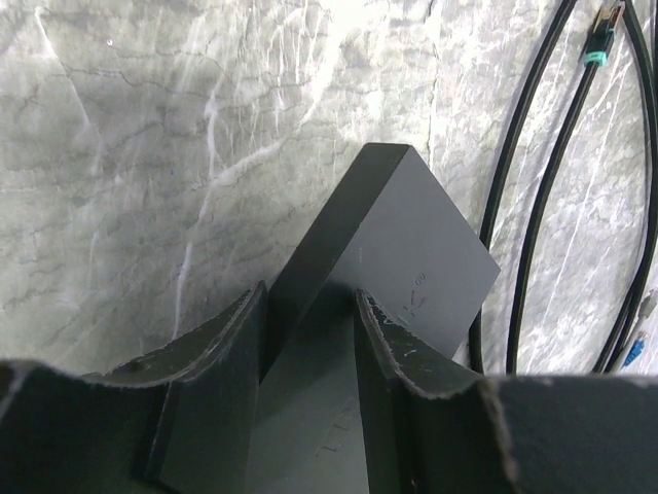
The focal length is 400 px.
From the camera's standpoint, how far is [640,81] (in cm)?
32.2

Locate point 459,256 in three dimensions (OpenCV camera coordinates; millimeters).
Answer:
(60, 3, 185)

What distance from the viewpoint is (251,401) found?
0.11m

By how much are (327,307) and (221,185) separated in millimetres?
56

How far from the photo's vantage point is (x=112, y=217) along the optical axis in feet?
0.39

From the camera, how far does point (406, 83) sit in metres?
0.18

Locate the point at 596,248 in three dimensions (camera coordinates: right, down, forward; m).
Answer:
(0.235, -0.001, 0.348)

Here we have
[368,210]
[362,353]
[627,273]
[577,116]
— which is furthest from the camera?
[627,273]

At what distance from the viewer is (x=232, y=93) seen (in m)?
0.13

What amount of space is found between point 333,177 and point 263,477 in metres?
0.12

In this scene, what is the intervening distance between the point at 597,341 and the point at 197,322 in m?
0.42

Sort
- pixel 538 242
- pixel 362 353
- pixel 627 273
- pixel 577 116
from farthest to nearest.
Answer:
pixel 627 273
pixel 538 242
pixel 577 116
pixel 362 353

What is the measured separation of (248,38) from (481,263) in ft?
0.47

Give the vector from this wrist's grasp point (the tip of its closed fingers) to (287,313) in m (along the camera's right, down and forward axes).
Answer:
(-0.009, 0.005, -0.005)

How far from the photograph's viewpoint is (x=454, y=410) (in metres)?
0.04

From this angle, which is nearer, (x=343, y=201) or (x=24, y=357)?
(x=24, y=357)

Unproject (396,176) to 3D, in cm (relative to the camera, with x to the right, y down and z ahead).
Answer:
(2.5, -2.6, 14.6)

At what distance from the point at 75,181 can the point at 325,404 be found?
0.12 metres

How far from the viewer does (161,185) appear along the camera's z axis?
126 millimetres

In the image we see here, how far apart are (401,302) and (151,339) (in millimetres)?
97

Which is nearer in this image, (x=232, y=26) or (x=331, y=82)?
(x=232, y=26)

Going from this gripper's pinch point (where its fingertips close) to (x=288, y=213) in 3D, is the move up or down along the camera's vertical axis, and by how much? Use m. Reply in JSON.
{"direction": "up", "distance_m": 0.032}

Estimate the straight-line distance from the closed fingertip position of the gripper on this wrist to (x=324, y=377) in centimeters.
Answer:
3.2

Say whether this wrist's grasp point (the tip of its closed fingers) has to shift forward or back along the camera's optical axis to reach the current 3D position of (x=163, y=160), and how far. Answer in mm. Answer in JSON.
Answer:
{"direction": "back", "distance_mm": 25}

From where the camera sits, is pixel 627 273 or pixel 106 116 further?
pixel 627 273

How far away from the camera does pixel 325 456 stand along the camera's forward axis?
0.17 metres

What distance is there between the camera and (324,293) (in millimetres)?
142
